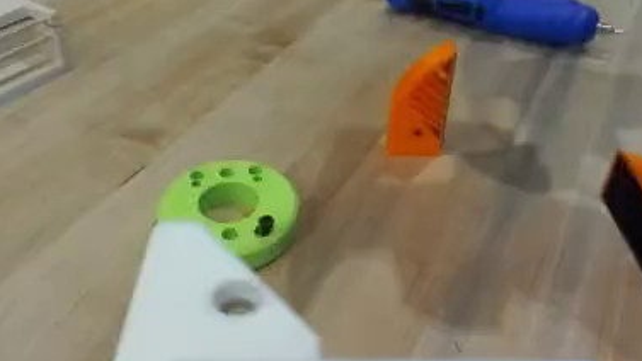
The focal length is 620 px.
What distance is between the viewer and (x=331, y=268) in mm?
376

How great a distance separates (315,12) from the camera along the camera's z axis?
63.7 centimetres

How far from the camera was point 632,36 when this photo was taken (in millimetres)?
604

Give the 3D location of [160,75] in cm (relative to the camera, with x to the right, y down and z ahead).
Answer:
(-14.0, -9.2, 53.9)

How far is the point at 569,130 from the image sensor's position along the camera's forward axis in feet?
1.590

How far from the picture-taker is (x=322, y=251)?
386 mm

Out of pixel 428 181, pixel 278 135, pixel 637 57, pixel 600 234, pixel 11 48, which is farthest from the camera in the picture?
pixel 637 57

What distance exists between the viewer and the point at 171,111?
0.498 meters

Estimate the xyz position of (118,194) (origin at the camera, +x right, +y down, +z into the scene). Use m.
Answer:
(-0.138, 0.010, 0.421)

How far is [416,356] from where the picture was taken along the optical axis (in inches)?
13.03

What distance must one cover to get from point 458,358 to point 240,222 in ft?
0.476

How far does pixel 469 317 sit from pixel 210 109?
0.265m

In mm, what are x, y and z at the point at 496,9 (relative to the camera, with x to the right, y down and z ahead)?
(166, -162, 581)

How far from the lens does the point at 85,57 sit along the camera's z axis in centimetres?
56.4

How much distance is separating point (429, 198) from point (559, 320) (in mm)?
115

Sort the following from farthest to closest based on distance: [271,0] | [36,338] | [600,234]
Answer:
[271,0] → [600,234] → [36,338]

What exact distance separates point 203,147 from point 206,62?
126 millimetres

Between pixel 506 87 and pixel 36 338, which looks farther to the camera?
pixel 506 87

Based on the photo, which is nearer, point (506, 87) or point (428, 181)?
point (428, 181)

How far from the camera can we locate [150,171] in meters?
0.440

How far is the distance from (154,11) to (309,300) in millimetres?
407

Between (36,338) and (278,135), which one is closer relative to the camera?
(36,338)

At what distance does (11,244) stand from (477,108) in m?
0.357
